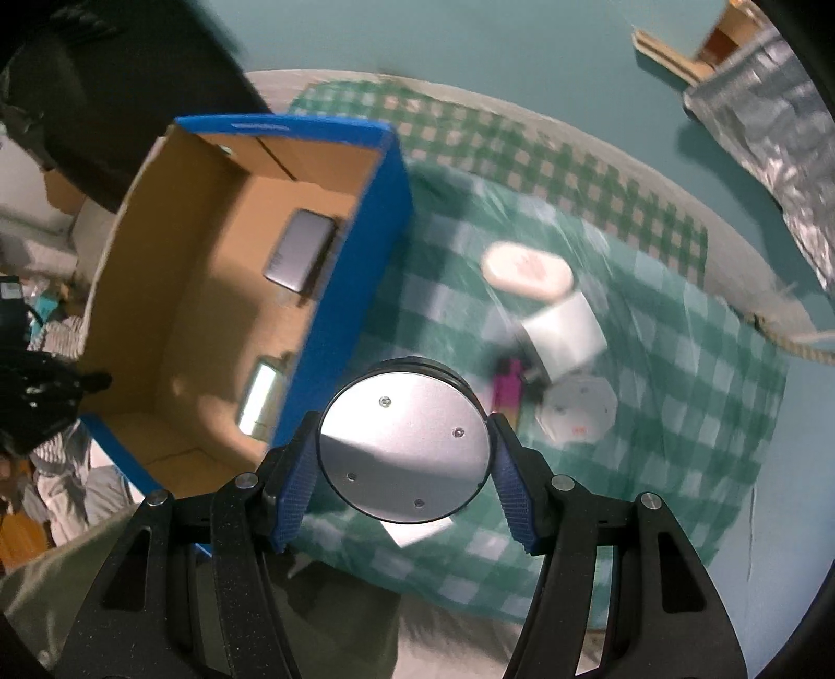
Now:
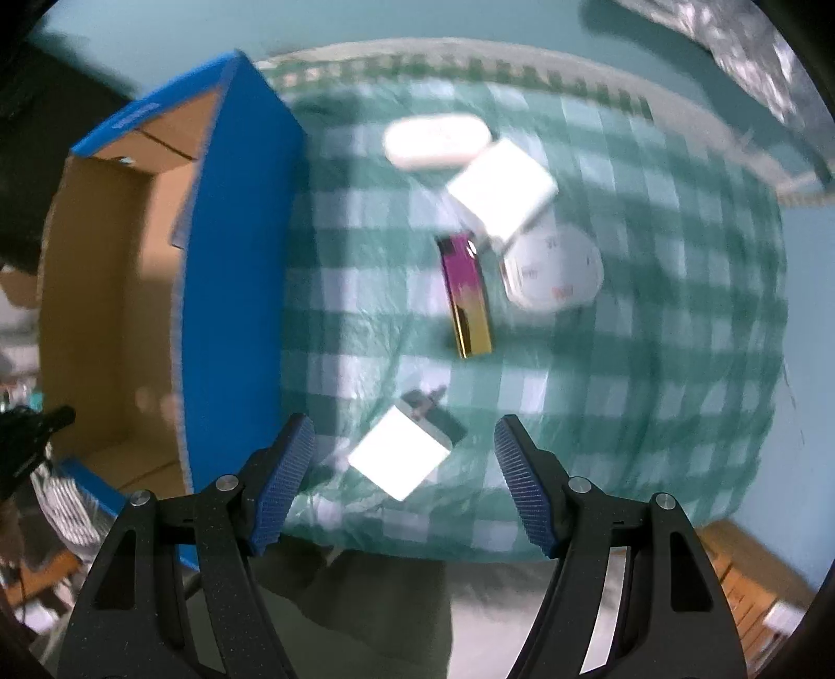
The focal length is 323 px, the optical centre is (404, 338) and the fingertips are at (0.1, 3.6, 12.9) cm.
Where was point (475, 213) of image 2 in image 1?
[537, 351]
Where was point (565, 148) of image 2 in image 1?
[625, 302]
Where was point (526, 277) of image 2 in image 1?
[556, 412]
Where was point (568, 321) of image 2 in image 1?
[573, 450]
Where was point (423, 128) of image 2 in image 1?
[522, 259]
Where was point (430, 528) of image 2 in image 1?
[412, 570]
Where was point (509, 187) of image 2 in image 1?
[571, 338]
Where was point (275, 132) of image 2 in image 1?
[395, 205]
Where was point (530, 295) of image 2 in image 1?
[553, 426]
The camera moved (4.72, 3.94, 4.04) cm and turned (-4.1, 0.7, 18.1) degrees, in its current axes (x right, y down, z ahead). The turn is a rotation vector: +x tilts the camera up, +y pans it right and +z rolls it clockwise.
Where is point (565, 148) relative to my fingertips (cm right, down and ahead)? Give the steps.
In image 1: (625, 302)
Lens distortion: too large to triangulate
Estimated depth ~ 19.5 cm
Right of the camera ~ 12.4 cm
Down from the camera ~ -14.6 cm
From the fingertips = (right, down, depth) - fingertips = (12.4, -14.6, 19.5) - (0.1, 3.6, 12.9) = (12.3, -18.2, 6.6) cm
Would the fingertips close on that exact spot? no
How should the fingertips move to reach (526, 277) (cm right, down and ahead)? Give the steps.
In image 1: (556, 412)
Lens distortion: too large to triangulate
Estimated depth ~ 18.5 cm
Right of the camera ~ 7.5 cm
Down from the camera ~ -3.7 cm
From the fingertips = (right, down, depth) - fingertips = (7.5, -3.7, 18.5) - (0.1, 3.6, 12.9) = (7.4, -7.3, 5.6) cm
Would the fingertips close on that exact spot? no
